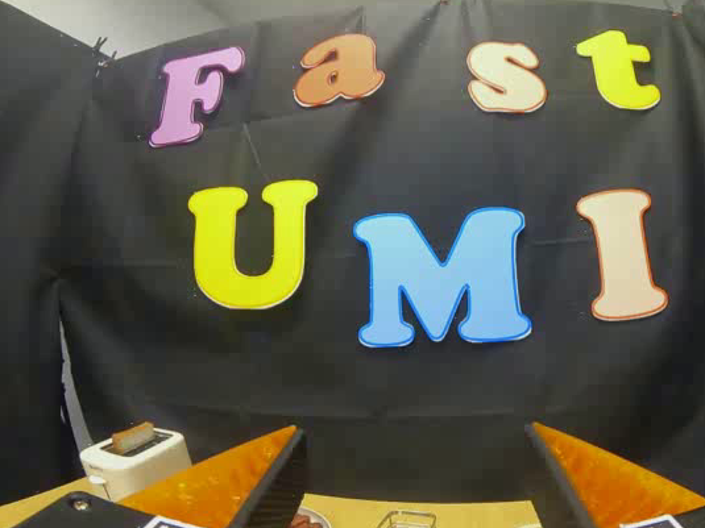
(1) How far into the scene is the point at column 360, row 271, counting from the camera in centimeters? Round it.
Solution: 86 centimetres
(2) How far away from the viewer does the point at column 555, row 353 sit in centimeters? Round it.
Solution: 74 centimetres
(3) Where in the image do you see a toaster, and how far from the camera (in centimeters)? Answer 'N/A' if you can't see it.
Solution: column 135, row 460, 58 centimetres
